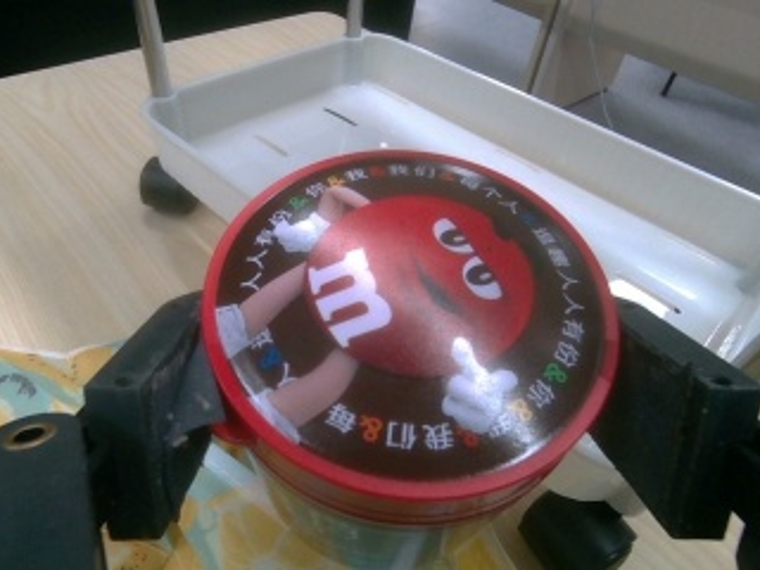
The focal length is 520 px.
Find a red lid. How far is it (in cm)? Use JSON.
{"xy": [409, 319], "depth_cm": 7.9}
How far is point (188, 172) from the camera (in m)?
0.288
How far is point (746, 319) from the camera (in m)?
0.231
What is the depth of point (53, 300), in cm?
29.2
